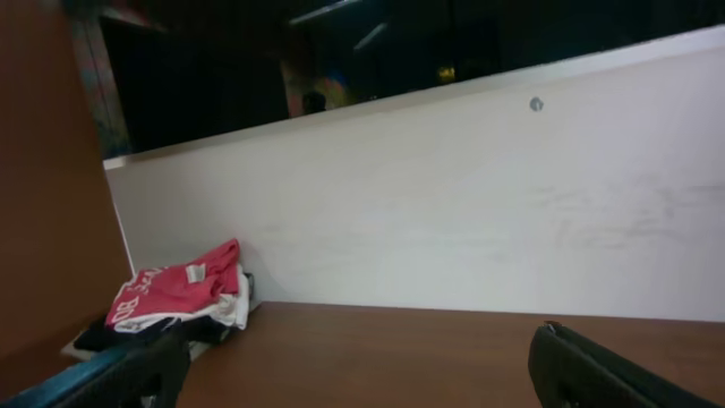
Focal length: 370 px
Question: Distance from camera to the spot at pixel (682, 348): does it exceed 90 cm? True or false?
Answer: false

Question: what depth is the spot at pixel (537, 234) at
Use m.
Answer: It's 0.579 m away.

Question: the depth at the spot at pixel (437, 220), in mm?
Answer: About 641 mm from the camera.

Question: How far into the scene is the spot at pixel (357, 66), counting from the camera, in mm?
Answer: That's 737 mm.

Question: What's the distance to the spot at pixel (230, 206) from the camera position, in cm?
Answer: Its depth is about 83.0 cm.

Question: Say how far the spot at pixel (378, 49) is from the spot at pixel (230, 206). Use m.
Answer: That's roughly 0.465 m.

